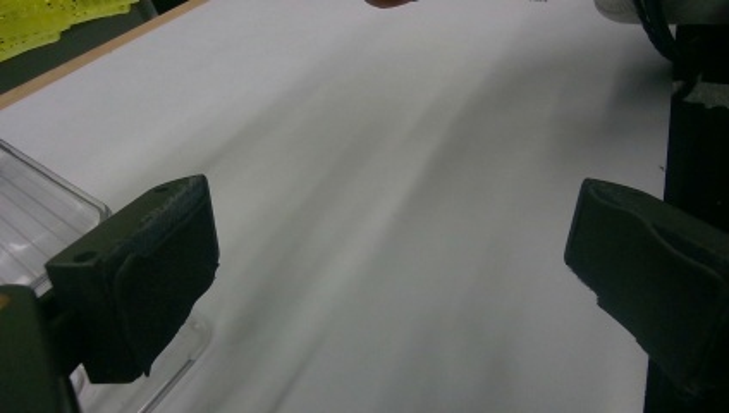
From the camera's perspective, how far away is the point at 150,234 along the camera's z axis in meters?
0.068

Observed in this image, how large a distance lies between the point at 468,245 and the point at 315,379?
0.298 ft

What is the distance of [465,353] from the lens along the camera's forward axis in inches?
5.70

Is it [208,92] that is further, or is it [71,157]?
[208,92]

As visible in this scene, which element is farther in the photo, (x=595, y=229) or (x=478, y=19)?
(x=478, y=19)

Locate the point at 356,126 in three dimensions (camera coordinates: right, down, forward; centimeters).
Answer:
(-0.5, -5.5, 25.5)

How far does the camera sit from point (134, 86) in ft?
1.109

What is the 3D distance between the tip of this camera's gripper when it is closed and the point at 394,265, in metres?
0.070

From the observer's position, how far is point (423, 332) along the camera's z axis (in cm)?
15.2

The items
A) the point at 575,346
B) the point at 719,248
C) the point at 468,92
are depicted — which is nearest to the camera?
the point at 719,248

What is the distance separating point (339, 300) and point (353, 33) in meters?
0.282

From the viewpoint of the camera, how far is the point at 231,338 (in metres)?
0.161

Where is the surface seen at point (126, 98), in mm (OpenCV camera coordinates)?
(-209, -94, 324)

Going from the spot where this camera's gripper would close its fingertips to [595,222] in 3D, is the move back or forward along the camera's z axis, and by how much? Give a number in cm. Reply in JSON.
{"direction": "back", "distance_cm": 3.2}

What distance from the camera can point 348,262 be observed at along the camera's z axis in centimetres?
18.1

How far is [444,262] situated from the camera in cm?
17.4

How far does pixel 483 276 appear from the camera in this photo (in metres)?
0.166

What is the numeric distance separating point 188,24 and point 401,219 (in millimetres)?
393

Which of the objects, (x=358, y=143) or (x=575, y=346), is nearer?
(x=575, y=346)

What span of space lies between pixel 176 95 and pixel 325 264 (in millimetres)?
231

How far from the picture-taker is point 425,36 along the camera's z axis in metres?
0.336

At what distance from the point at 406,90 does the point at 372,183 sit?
0.330 feet

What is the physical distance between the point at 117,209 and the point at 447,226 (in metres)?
0.197

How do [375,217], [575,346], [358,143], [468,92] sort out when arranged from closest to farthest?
1. [575,346]
2. [375,217]
3. [358,143]
4. [468,92]

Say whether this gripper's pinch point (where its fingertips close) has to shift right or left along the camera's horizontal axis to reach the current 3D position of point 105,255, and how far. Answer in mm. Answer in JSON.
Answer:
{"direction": "left", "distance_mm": 52}

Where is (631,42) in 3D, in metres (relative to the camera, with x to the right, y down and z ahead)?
(0.209, -0.129, 0.289)

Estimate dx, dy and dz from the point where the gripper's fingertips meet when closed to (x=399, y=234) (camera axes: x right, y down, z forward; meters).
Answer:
(0.008, 0.012, 0.077)
